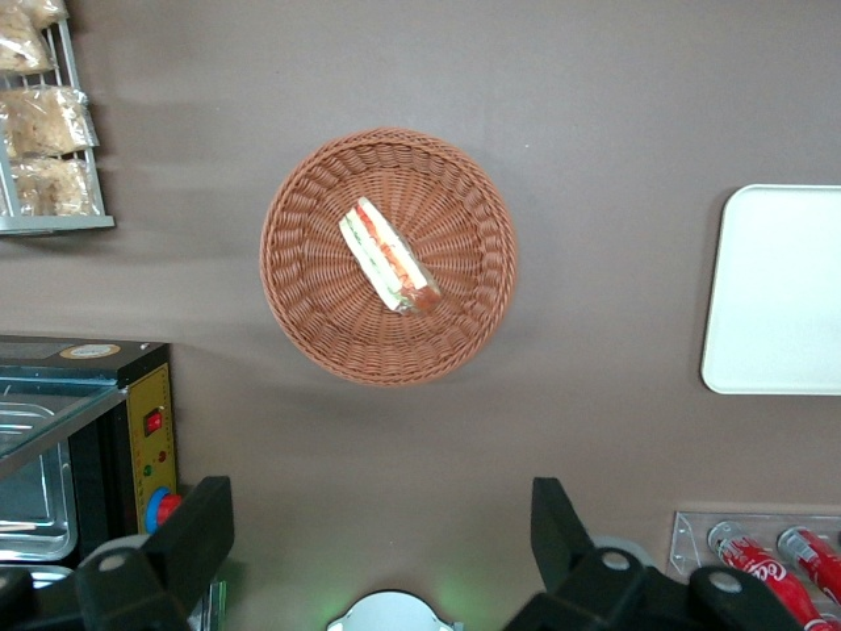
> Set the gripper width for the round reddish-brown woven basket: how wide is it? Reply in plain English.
About 0.292 m.
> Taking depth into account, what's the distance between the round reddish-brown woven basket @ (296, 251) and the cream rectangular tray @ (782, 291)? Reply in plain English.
I'd say 0.607 m.
